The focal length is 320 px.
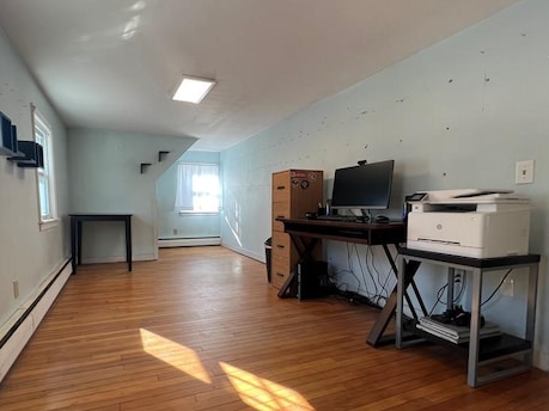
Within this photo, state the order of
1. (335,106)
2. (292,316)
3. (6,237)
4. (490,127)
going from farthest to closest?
(335,106), (292,316), (490,127), (6,237)

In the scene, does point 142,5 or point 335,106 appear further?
point 335,106

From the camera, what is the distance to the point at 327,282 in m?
3.40

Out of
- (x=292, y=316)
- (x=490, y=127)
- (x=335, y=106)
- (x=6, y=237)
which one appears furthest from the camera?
(x=335, y=106)

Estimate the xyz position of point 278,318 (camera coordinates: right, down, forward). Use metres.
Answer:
(0.02, 0.95, 2.62)

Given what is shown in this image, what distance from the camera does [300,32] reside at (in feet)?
7.57

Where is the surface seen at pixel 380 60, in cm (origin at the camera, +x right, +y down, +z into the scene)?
(85, -118, 282)

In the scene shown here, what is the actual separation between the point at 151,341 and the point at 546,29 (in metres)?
3.02

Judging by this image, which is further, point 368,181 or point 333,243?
point 333,243

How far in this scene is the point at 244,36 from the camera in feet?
7.59

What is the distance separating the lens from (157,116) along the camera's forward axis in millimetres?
4215

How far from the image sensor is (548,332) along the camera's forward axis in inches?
75.4

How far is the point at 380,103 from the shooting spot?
9.96 ft

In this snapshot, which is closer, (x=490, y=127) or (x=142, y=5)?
(x=142, y=5)

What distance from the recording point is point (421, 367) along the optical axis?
1.90 m

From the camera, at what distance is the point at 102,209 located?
16.2 ft

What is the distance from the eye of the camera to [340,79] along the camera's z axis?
10.5 ft

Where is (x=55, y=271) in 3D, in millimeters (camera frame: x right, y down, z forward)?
(-2406, 729, 3200)

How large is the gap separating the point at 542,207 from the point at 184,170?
237 inches

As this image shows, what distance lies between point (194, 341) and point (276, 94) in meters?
2.64

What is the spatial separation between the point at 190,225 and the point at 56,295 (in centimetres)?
398

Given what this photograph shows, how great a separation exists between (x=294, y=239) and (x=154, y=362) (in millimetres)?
1906

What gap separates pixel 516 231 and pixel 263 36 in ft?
6.41
